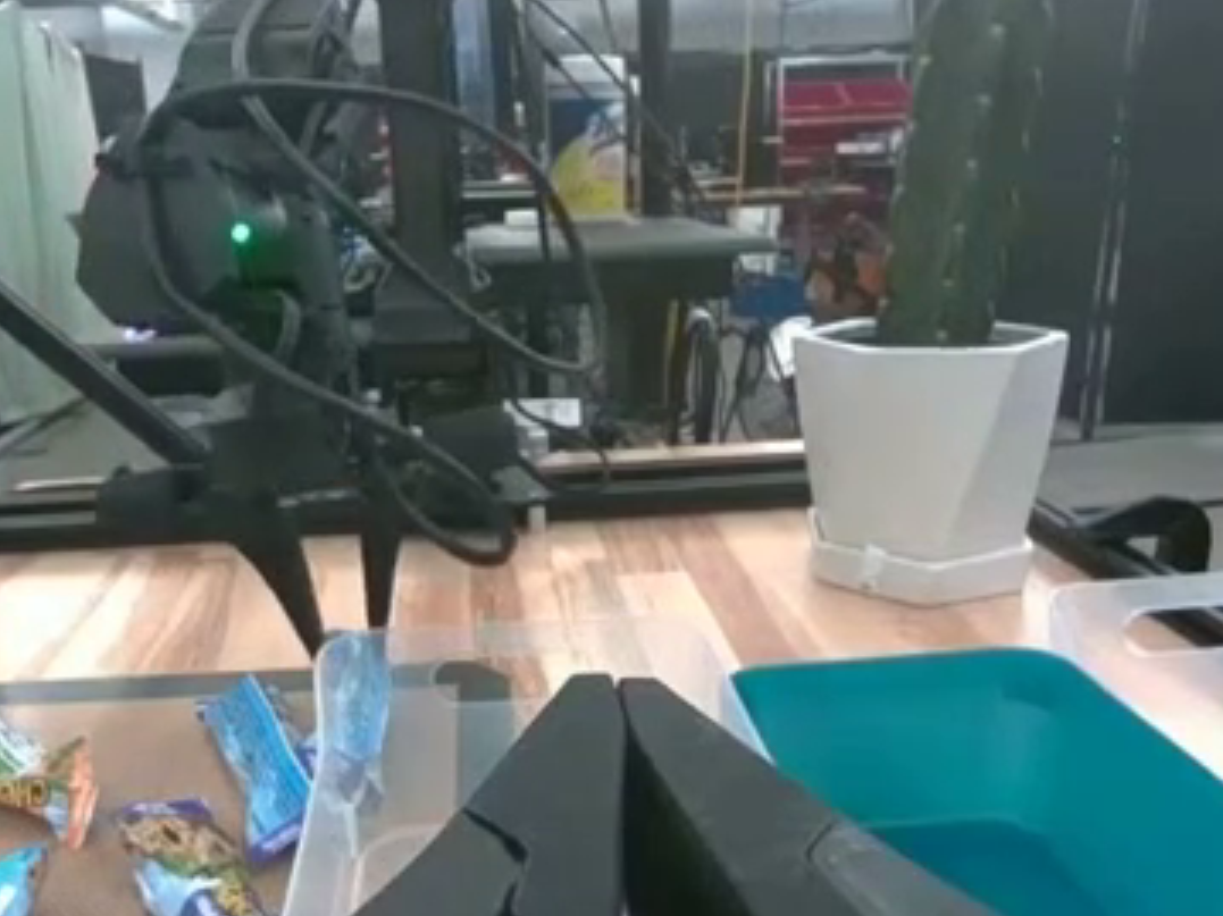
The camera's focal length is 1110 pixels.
[request] Without touching the camera, which way should the white pot at pixel (924, 417) be moved sideways so that it's centred horizontally in the frame?
[reply] left
[request] Judging by the image, which way, down or up, should the white pot at pixel (924, 417) go to reach the teal tub at pixel (969, 747)?
[reply] down
[request] Camera stays still; the teal tub at pixel (969, 747) moves. Right or left to be horizontally centred?
[reply] left
